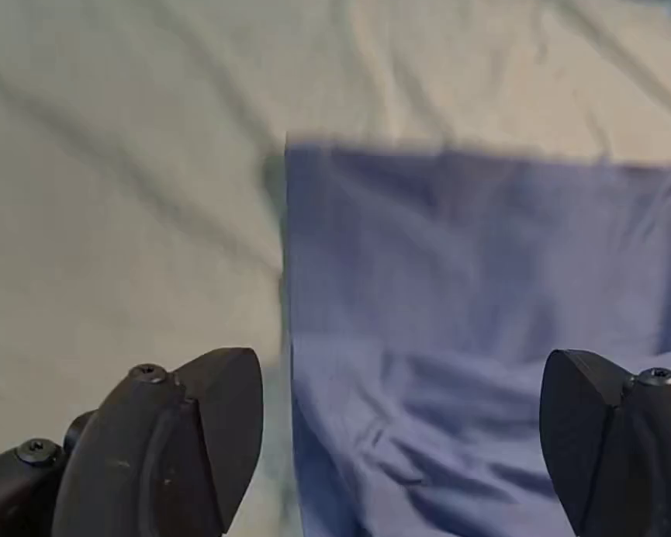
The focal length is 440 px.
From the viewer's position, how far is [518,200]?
0.269m

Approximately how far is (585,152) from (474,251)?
168mm

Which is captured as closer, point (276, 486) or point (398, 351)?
point (276, 486)

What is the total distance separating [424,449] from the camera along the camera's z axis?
0.185 metres

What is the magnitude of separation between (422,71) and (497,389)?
0.274m

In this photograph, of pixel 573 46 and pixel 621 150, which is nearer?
pixel 621 150

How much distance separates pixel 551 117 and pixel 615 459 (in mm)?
348

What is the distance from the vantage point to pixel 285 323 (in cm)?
21.6

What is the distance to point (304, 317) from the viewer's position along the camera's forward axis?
0.710ft

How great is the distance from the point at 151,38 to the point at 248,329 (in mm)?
279

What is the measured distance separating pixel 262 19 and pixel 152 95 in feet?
0.491

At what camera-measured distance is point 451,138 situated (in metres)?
0.304

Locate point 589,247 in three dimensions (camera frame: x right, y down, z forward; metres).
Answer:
(0.166, -0.007, 0.260)

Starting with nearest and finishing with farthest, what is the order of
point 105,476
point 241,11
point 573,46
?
point 105,476 < point 241,11 < point 573,46

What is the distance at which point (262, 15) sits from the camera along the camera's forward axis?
373 millimetres

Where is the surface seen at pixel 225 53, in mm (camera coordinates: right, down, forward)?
(-96, -171, 329)

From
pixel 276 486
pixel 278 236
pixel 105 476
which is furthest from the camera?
pixel 278 236

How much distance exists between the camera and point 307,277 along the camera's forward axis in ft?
0.746

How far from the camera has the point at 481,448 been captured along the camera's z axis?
0.187 metres

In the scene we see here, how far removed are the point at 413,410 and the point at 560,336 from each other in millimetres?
93

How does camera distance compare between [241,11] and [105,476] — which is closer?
[105,476]

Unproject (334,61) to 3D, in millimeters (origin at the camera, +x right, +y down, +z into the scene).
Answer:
(-4, -171, 341)

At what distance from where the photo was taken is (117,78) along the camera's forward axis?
0.297 m
